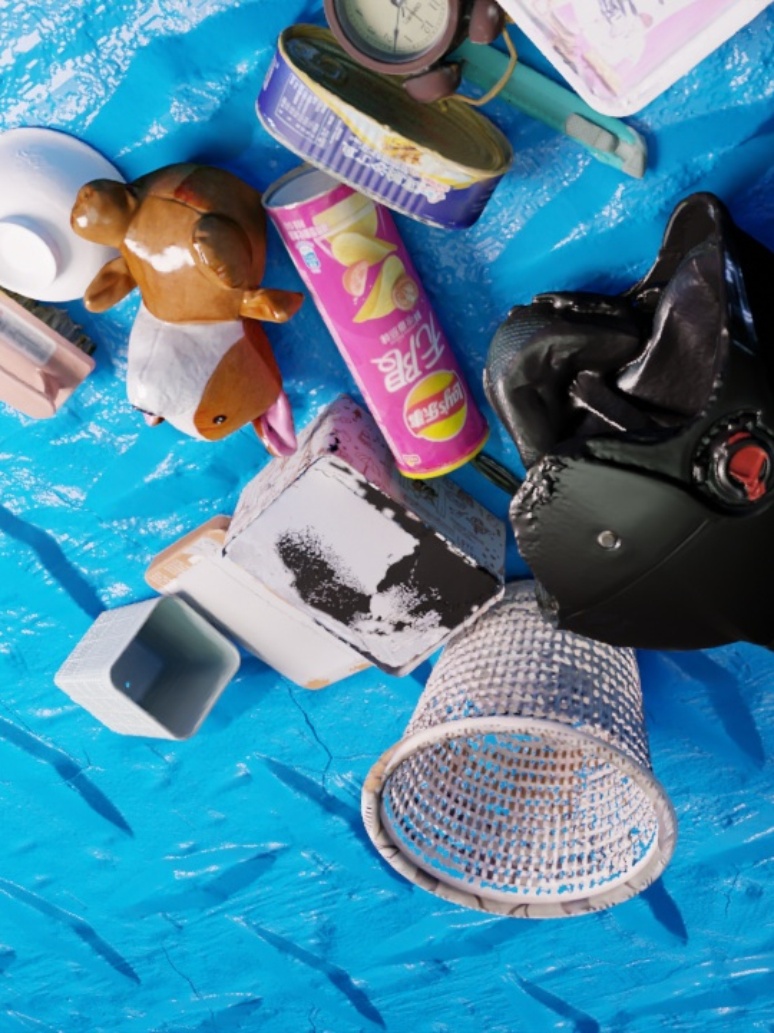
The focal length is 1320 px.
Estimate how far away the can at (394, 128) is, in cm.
77.0
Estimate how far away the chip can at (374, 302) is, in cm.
85.5
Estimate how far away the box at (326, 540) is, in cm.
100.4
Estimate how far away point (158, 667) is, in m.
1.021
